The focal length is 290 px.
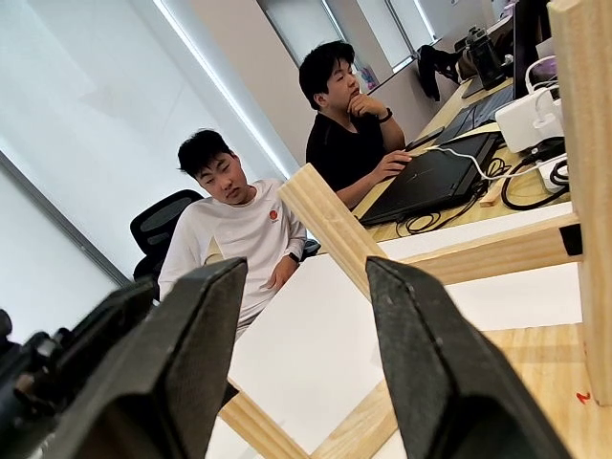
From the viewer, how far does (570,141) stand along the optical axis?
13.1 centimetres

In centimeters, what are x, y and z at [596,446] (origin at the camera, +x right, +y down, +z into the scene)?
(16.3, 11.1, 15.6)

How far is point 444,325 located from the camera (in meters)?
0.061

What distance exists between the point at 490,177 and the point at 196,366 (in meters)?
0.607

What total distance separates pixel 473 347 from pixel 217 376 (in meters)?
0.061

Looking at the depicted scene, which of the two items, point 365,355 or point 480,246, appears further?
point 365,355

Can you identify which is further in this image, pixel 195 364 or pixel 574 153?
pixel 574 153

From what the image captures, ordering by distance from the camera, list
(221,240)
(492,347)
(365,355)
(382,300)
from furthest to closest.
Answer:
(221,240)
(365,355)
(382,300)
(492,347)

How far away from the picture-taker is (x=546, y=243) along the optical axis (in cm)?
15.6

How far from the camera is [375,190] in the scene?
929 millimetres

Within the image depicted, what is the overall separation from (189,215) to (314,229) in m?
0.921

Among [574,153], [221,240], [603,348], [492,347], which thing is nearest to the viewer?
[492,347]

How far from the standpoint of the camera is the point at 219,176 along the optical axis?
95.0 cm

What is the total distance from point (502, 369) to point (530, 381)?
210 millimetres

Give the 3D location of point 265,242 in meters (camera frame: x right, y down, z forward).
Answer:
(-0.149, -0.016, 1.064)

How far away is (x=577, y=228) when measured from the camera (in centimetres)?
14.4

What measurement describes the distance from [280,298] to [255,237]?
409 mm

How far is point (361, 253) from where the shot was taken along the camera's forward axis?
217mm

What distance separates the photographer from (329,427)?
12.42 inches

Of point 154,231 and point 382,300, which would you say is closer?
point 382,300

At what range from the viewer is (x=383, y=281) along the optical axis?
0.083 metres

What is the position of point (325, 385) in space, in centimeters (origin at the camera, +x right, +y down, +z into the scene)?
(2.5, 17.7, 37.0)

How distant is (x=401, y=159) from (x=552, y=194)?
562 mm
